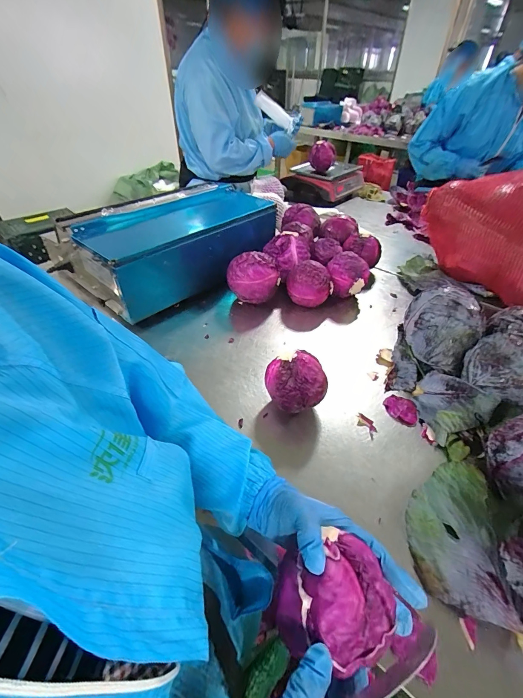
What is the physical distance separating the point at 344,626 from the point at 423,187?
162.5cm

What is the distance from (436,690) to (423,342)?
481 millimetres

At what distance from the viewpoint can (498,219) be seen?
76.7cm

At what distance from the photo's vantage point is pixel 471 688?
1.027 ft

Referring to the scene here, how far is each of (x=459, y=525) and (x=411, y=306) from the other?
0.389 meters

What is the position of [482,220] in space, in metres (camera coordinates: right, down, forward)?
(0.542, -0.316, 0.785)

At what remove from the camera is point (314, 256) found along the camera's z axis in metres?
0.883

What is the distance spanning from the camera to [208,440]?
36.8 cm

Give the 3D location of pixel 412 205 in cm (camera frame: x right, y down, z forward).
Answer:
(62.5, -59.5, 132.7)

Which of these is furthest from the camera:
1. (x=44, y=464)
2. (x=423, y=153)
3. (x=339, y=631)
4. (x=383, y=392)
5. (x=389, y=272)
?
(x=423, y=153)

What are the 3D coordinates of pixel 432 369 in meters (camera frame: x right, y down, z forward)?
(0.319, 0.038, 0.598)

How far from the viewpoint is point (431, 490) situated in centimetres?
46.0

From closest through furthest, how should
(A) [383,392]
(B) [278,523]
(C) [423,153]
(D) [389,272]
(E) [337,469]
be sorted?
1. (B) [278,523]
2. (E) [337,469]
3. (A) [383,392]
4. (D) [389,272]
5. (C) [423,153]

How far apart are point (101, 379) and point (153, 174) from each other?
8.584ft

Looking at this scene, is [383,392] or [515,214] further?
[515,214]

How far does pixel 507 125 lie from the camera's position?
4.352 ft

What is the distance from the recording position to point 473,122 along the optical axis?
1316mm

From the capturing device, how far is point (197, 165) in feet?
4.284

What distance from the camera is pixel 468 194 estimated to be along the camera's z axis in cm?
82.3

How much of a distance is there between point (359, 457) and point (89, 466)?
1.345 ft

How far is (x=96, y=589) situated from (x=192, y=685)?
20.1 cm

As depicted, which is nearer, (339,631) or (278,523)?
(339,631)

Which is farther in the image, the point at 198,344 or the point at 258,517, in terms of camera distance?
the point at 198,344
